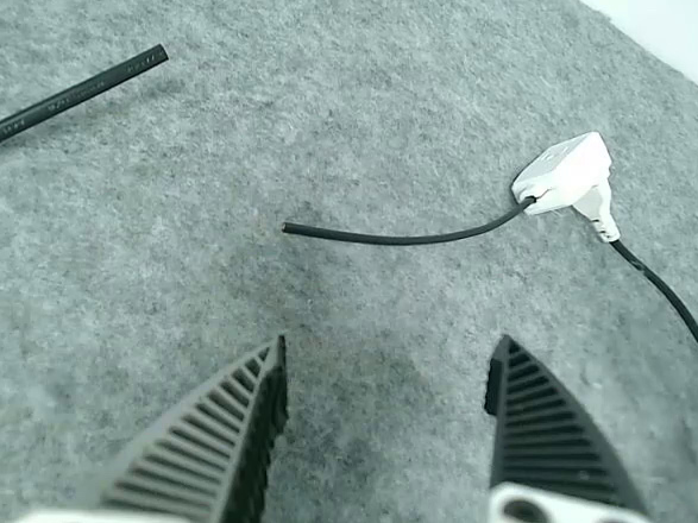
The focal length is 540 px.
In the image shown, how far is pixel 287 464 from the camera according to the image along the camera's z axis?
0.566ft

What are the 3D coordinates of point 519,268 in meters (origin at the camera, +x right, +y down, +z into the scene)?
(0.081, 0.003, 0.258)

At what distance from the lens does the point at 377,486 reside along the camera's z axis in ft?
0.606

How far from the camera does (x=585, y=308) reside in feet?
0.886

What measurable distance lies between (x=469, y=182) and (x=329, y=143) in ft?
0.247

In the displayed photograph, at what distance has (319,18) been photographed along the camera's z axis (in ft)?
0.828

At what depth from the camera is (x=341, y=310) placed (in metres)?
0.202

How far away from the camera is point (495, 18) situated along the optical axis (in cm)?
32.3

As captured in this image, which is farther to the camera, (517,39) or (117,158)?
(517,39)

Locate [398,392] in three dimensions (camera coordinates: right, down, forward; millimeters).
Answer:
(19, 49, 201)

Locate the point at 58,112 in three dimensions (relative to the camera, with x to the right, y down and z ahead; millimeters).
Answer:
(-90, -46, 166)

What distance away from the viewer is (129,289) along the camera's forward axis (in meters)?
0.168

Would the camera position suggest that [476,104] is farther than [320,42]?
Yes

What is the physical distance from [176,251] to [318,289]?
2.08 inches

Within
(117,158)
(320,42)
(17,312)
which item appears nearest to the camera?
(17,312)

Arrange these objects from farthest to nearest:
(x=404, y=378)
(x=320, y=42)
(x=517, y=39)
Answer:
(x=517, y=39), (x=320, y=42), (x=404, y=378)

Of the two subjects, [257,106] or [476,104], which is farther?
[476,104]

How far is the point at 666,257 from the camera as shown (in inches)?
12.65

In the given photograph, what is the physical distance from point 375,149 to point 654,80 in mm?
274

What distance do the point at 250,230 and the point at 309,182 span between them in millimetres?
35

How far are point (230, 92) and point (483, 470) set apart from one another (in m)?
0.178

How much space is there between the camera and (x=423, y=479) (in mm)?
195

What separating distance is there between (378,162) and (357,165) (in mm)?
12
